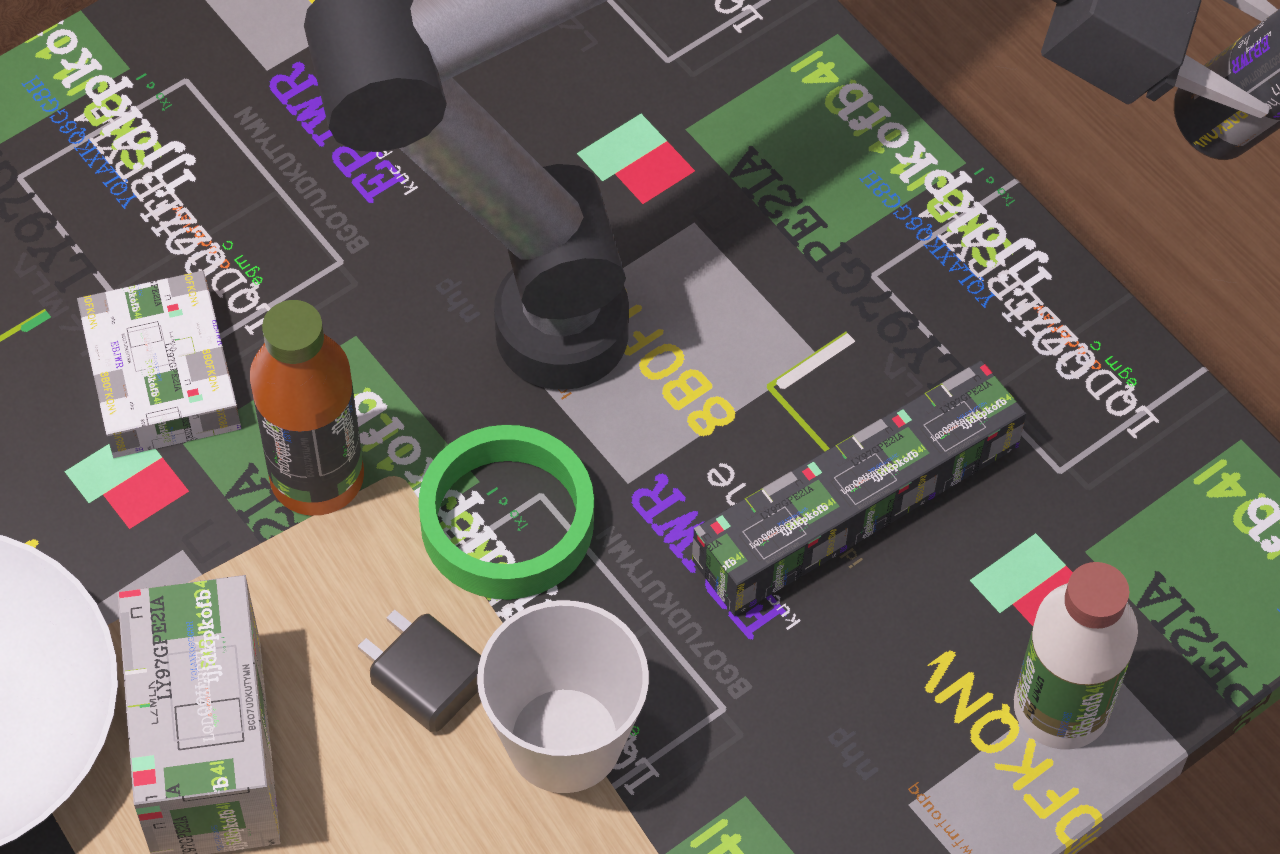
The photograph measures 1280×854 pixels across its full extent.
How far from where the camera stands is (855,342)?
1.706m

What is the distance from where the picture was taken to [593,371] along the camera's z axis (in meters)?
1.676

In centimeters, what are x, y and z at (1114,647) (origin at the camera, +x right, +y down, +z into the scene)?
(23.4, 10.9, 149.7)

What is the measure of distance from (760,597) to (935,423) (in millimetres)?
134

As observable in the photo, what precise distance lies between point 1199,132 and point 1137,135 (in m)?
1.187

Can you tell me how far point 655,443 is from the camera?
1.672m

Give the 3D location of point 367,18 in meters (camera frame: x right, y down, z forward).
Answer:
(-0.128, -0.192, 1.429)

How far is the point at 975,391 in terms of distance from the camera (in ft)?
5.401

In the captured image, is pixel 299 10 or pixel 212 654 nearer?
pixel 212 654

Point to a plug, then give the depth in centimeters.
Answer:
(424, 670), 157.4 centimeters

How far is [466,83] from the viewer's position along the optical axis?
70.57 inches

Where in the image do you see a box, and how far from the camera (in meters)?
(158,364), 1.661 meters

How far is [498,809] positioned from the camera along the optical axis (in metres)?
1.561

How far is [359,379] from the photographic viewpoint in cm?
169.0

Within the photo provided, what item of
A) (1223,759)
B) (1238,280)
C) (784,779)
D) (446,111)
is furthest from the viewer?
(1238,280)

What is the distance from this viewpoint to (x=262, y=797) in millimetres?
1495

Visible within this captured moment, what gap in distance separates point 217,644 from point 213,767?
6.7 centimetres

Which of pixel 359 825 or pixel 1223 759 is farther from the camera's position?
pixel 1223 759

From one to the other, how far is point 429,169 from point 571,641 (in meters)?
0.253
